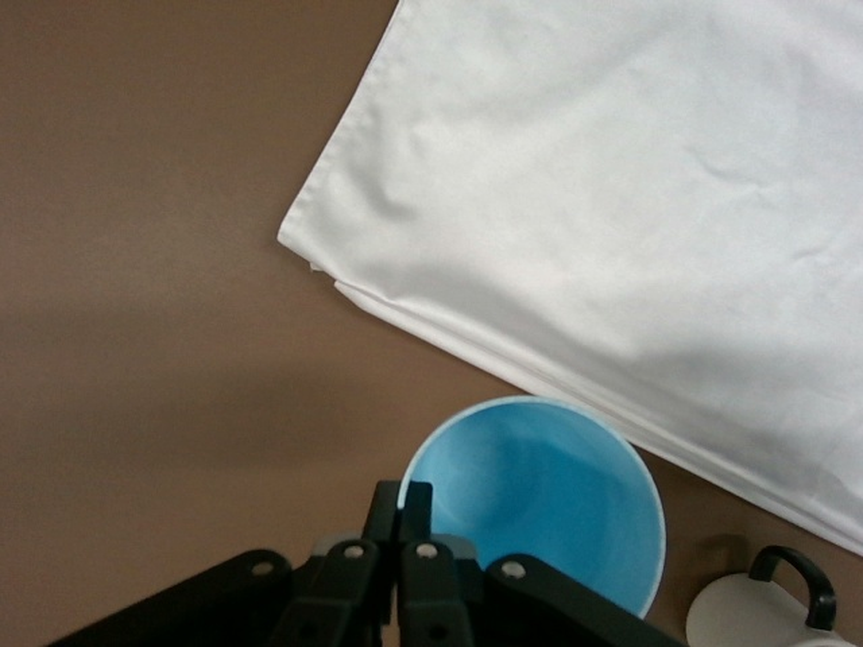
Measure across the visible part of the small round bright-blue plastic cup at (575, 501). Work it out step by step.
Physical span ≈ 8.7 cm
Edges: (418, 451), (663, 529)
Apparent span = √((663 - 418)² + (529 - 451)²) = 257 px
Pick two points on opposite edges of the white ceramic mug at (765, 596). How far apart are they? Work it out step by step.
Physical span ≈ 9.2 cm
Edges: (697, 596), (835, 596)
Apparent span = 835 - 697 = 138 px
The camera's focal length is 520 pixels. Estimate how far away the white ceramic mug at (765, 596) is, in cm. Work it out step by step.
Depth = focal length · physical span / apparent span = 520 · 9.2 / 138 = 34.7 cm
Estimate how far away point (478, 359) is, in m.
0.372
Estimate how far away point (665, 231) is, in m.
0.378
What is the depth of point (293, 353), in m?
0.383
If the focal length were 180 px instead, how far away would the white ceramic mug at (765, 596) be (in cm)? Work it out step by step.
Depth = focal length · physical span / apparent span = 180 · 9.2 / 138 = 12.0 cm
